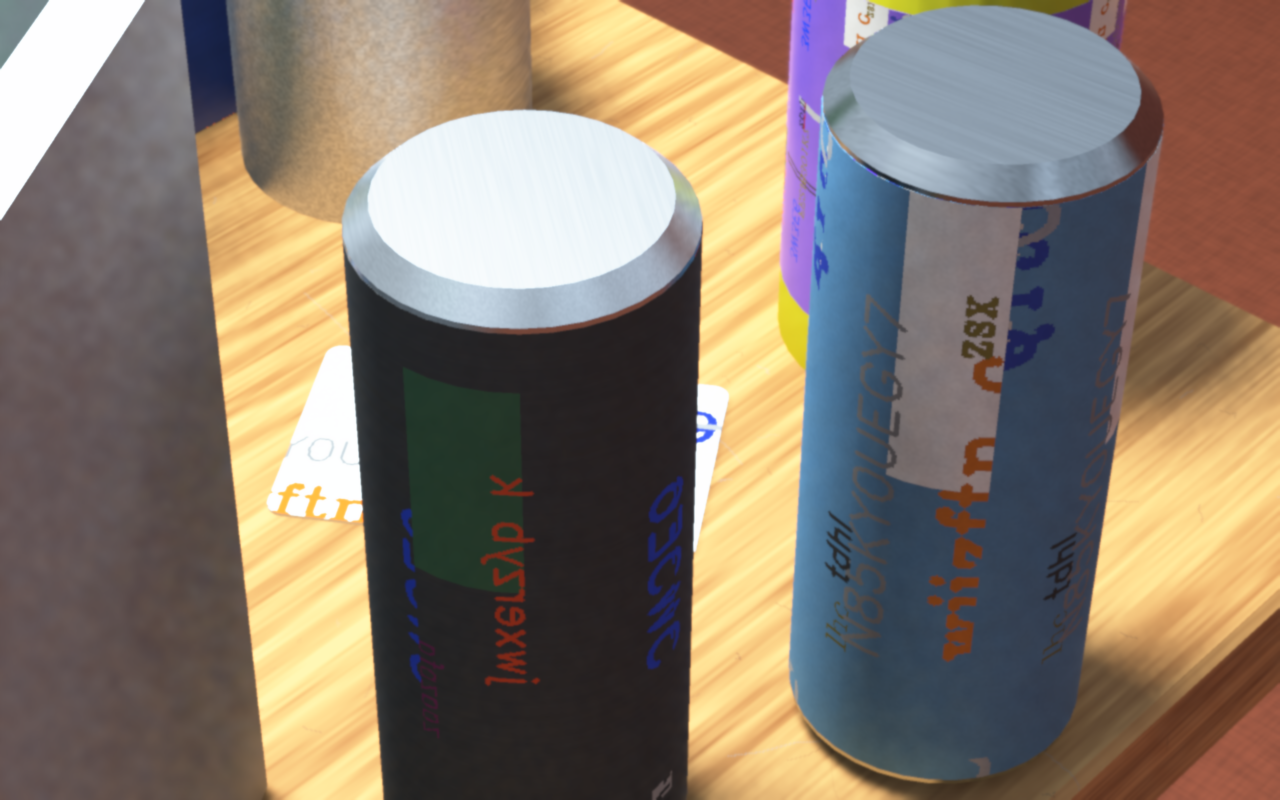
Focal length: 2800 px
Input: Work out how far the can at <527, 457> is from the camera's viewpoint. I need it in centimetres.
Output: 40.7cm
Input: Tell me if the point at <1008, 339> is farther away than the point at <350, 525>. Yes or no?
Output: no
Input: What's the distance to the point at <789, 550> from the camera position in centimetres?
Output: 54.9cm
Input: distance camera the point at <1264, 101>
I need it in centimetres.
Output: 185.2cm
